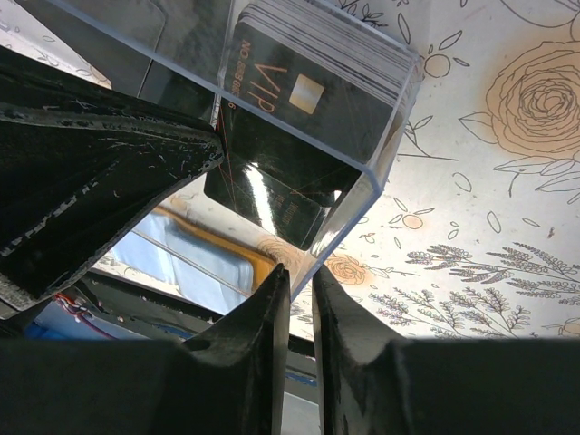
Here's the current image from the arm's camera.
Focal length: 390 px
The z-distance from the camera to the point at column 126, row 314 is 49.7 cm.
In this image, the depth of the point at column 7, row 182 is roughly 10.6 cm.
Seen from the camera, the point at column 62, row 20 lies at a depth of 17.8 cm.
Looking at the point at column 539, row 155 and the point at column 268, row 213, what sits nearer the lens is the point at column 539, row 155.
Judging by eye, the point at column 209, row 47 is 9.7 cm from the camera.
